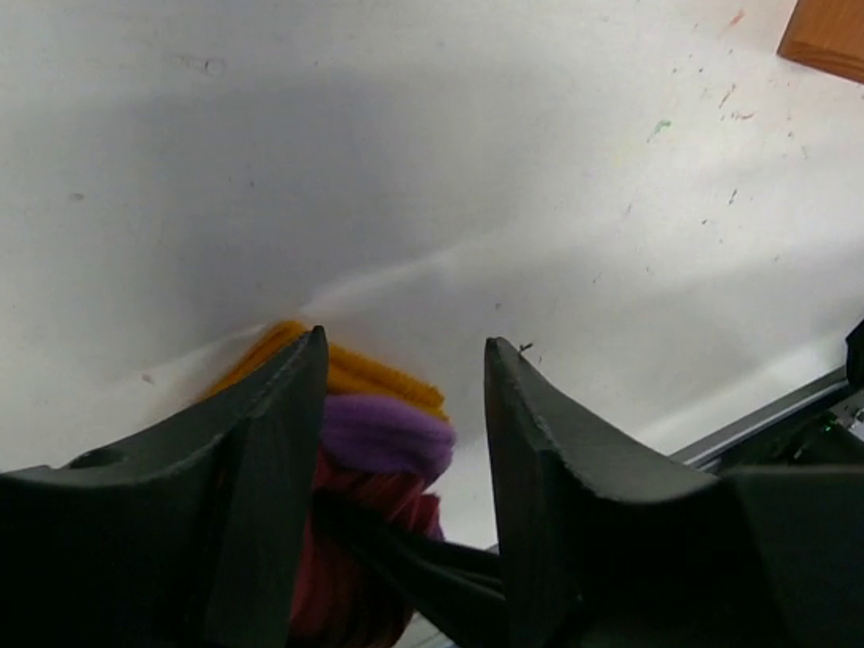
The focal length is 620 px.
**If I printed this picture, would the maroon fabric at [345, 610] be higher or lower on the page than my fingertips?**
lower

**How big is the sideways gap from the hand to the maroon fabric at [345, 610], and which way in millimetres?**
left 16 millimeters

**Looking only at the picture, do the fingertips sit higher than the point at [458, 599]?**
yes

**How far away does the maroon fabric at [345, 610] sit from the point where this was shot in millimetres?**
164 millimeters

